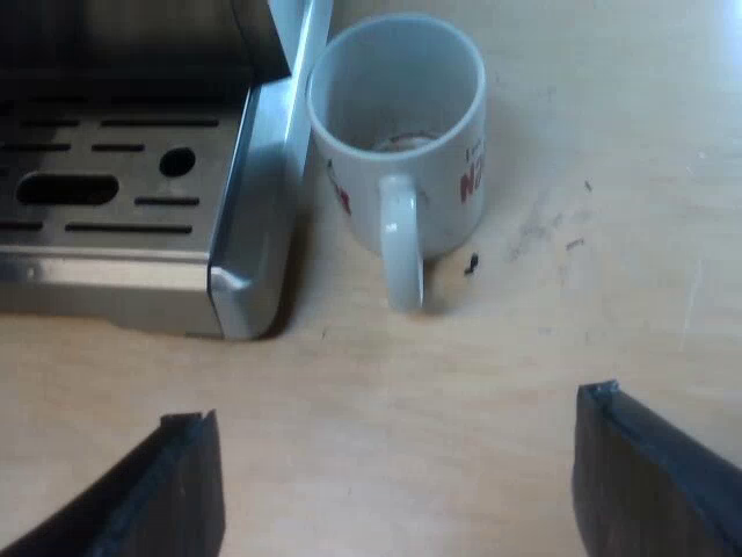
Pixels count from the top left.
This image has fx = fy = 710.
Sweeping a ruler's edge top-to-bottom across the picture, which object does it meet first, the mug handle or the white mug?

The white mug

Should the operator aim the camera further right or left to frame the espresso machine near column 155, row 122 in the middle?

Left

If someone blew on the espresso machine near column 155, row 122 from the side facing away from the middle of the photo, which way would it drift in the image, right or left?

Right

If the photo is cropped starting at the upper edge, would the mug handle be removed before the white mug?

No

